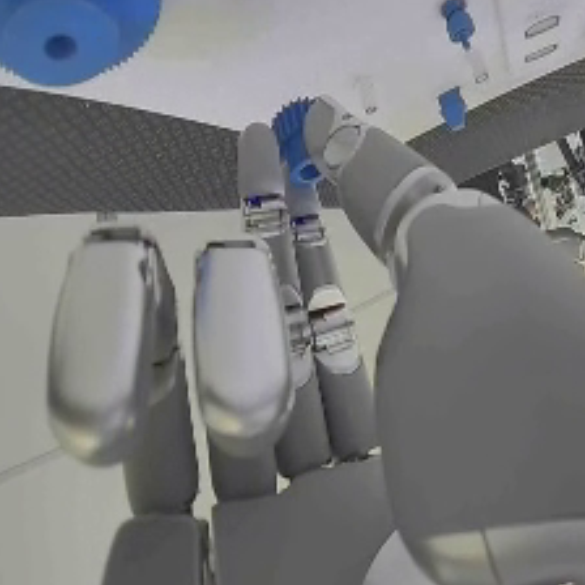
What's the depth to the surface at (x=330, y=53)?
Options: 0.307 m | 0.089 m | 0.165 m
0.165 m
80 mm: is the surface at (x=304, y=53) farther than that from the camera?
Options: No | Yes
Yes
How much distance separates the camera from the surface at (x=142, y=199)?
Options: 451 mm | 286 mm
286 mm
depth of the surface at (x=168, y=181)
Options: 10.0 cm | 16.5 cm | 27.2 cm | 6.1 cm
27.2 cm
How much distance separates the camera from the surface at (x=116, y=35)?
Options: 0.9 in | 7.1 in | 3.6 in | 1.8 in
3.6 in
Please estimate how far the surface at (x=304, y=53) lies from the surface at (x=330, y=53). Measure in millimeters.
15 mm
